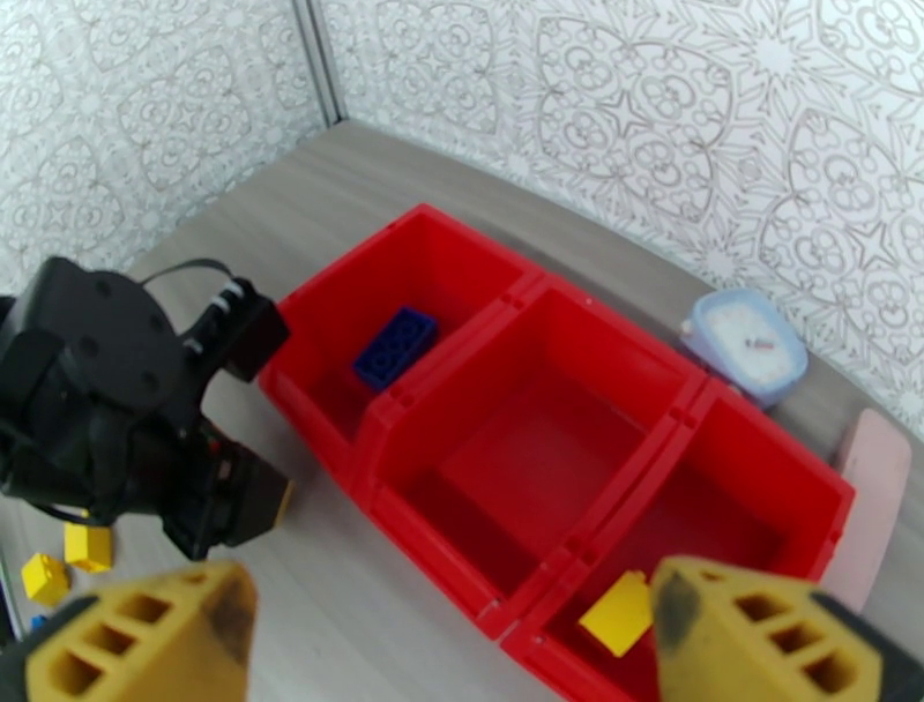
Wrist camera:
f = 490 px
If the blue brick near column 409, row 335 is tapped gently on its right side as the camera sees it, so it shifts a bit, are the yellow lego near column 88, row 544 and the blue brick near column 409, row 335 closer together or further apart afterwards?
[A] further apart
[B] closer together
B
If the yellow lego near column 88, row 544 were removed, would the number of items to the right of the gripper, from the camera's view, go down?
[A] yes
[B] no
B
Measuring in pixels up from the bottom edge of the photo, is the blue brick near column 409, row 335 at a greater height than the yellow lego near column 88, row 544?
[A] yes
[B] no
A
